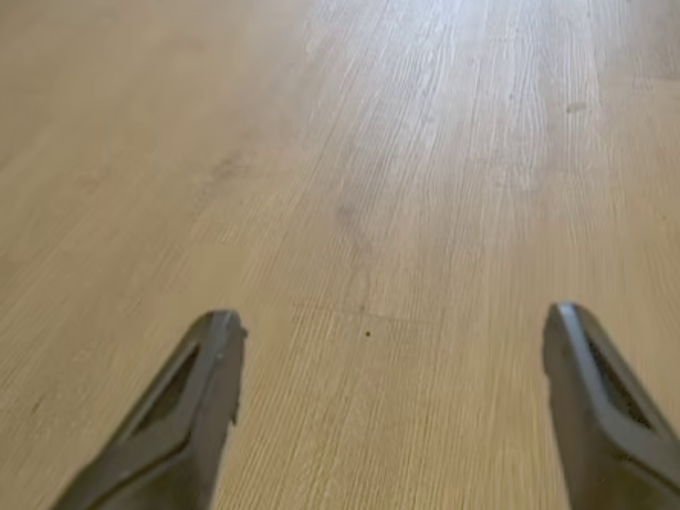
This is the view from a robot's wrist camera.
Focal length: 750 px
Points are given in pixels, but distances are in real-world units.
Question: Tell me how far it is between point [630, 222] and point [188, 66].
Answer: 27.6 in

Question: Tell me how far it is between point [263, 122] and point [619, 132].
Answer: 19.5 in

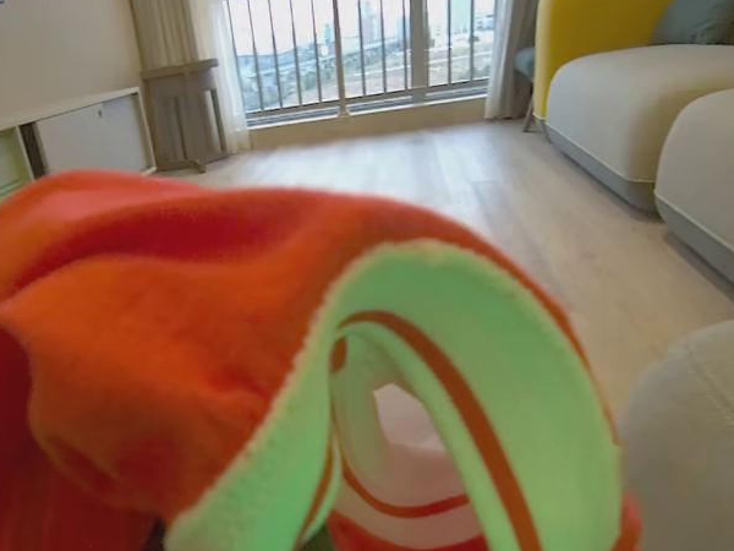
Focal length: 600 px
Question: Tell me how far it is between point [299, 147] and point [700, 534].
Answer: 146.3 in

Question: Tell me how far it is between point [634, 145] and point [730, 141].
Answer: 20.9 in

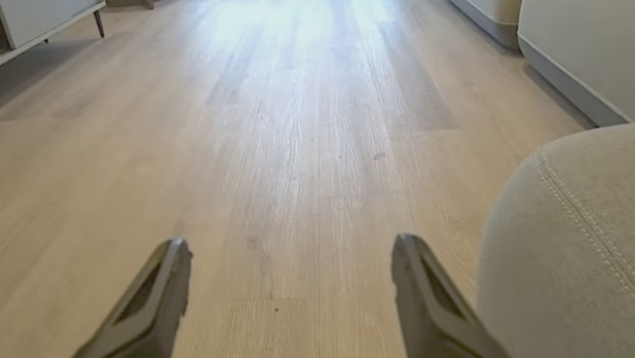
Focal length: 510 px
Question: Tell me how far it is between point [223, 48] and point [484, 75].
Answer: 45.6 in

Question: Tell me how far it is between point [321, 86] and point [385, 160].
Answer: 23.3 in

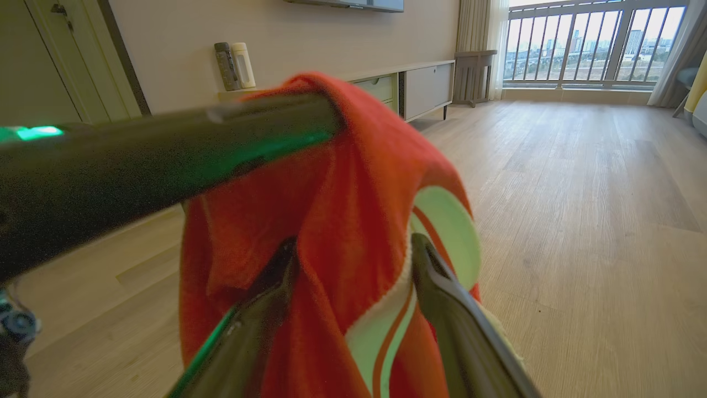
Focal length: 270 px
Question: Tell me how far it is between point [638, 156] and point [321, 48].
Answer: 79.6 in

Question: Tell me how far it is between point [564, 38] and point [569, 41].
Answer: 2.7 in

